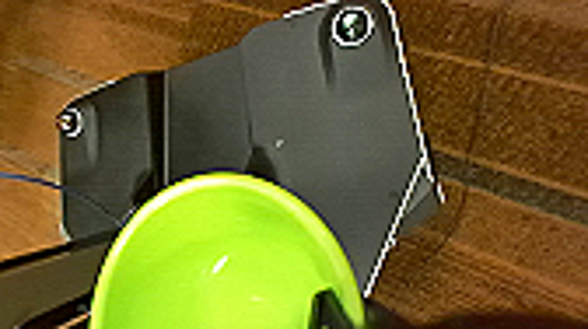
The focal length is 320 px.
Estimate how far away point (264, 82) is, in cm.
48.3
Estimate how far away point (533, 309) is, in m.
0.56
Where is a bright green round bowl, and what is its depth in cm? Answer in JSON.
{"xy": [225, 257], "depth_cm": 17.0}
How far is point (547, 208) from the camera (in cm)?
60.1
